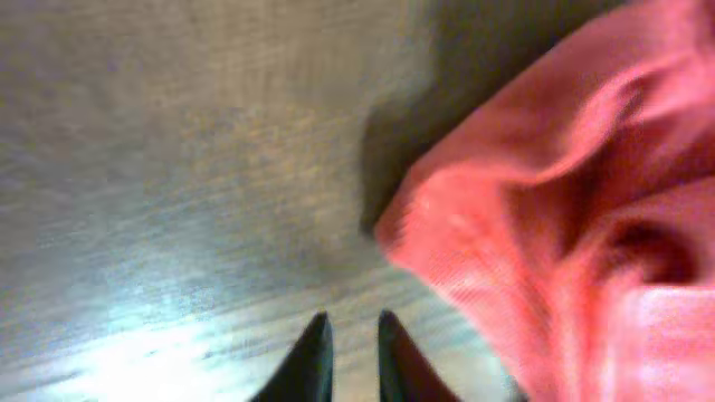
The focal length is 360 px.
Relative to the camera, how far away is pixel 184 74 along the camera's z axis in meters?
0.084

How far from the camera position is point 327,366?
0.079 meters

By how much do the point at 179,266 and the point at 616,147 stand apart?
11.6 centimetres

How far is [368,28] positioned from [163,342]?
4.02 inches

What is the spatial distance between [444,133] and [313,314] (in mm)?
63

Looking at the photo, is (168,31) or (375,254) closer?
(168,31)

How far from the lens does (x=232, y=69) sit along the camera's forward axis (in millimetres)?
85

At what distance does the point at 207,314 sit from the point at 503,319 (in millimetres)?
84

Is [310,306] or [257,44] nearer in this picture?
[257,44]

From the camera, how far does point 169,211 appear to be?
9.3cm

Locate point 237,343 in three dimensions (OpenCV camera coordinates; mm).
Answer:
(-36, 42, 107)

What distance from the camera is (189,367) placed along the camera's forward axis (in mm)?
107

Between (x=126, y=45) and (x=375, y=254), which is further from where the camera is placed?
(x=375, y=254)

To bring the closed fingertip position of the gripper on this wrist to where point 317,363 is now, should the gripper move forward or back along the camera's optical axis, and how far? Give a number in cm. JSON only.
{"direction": "back", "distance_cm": 2.9}

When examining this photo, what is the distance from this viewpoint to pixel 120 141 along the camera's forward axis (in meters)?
0.087

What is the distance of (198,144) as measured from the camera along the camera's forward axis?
0.293ft

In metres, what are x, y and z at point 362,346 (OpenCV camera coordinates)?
(0.001, 0.045, 0.111)

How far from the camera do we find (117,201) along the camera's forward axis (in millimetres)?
91

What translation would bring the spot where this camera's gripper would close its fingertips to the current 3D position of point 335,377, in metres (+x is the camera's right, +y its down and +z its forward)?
(-0.006, 0.022, 0.019)

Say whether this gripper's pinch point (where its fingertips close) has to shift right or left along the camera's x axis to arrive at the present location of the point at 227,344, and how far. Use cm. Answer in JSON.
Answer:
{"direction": "left", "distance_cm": 3.8}

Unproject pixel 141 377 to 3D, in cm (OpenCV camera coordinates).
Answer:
(-6.5, 5.3, 10.7)

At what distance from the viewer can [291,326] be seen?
10.7cm

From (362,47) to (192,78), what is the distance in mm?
41

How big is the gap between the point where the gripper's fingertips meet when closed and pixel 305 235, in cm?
2.8

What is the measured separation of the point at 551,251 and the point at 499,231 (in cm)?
1.5
